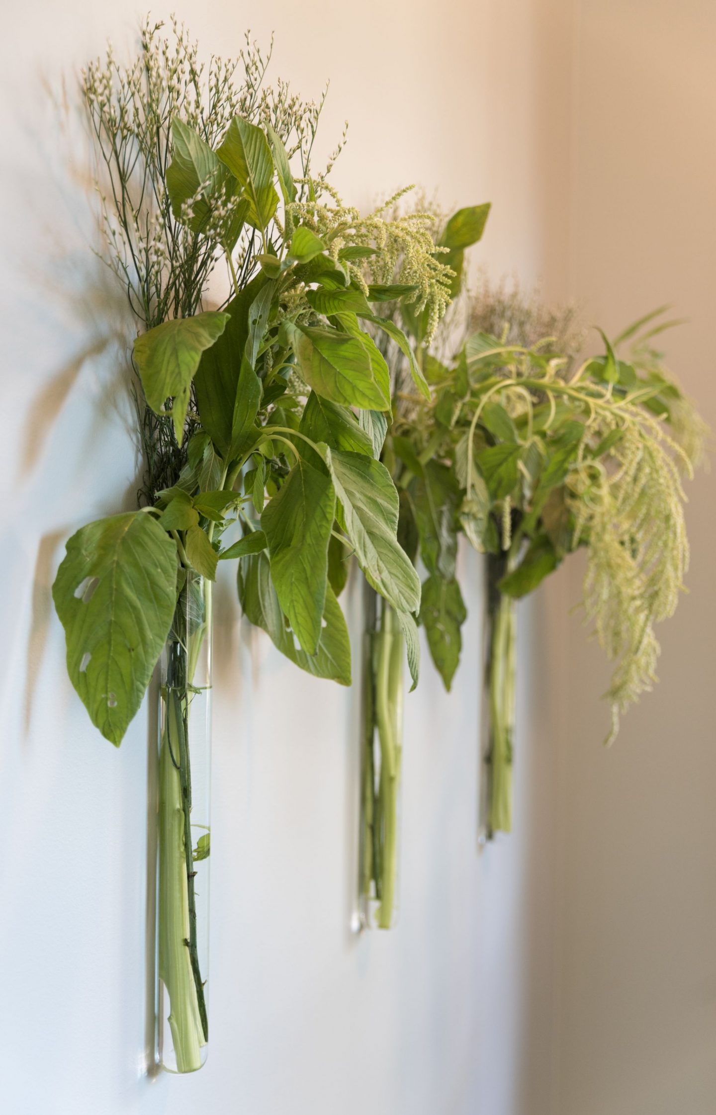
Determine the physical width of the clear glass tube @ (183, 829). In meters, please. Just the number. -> 0.026
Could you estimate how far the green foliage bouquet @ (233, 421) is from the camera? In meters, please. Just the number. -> 0.708
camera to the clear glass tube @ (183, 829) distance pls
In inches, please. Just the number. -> 29.2
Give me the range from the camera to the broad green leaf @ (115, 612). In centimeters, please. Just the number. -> 65.2
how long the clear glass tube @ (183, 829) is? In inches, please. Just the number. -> 10.5
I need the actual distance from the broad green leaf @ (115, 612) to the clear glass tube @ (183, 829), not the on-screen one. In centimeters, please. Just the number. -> 15.1
